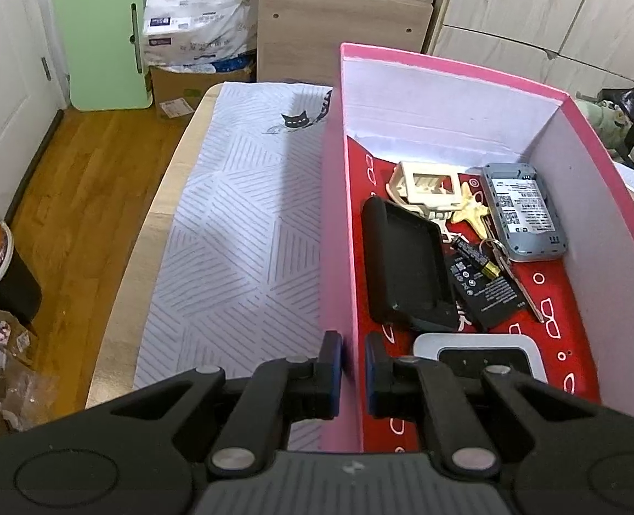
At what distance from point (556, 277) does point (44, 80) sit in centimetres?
173.4

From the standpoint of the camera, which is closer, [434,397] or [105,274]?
[434,397]

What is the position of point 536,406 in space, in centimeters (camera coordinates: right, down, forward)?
(4.5, 3.2, 7.4)

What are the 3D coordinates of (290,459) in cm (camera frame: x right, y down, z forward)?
(-0.5, 3.3, 6.2)

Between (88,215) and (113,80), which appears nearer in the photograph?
(88,215)

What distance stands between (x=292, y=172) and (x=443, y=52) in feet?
2.93

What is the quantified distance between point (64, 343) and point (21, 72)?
0.96 metres

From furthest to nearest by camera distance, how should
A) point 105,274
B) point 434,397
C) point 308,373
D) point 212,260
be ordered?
point 105,274, point 212,260, point 308,373, point 434,397

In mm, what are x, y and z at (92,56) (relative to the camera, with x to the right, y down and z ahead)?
(-870, -746, 1258)

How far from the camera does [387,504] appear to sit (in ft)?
0.17

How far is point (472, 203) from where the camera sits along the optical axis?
324 mm

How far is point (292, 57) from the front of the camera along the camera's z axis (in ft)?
3.50

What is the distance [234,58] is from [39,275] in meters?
0.91

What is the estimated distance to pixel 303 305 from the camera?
288 mm

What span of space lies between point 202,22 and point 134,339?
109.6 centimetres

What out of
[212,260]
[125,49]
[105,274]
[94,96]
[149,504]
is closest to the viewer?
[149,504]

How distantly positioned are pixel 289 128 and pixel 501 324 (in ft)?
0.85

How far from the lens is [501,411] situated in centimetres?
7.4

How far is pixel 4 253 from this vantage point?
0.79 m

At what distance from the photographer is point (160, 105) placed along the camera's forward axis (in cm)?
133.5

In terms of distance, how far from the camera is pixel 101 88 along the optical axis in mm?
1365

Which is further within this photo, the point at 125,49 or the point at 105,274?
the point at 125,49

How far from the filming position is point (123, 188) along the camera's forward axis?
1.24 meters
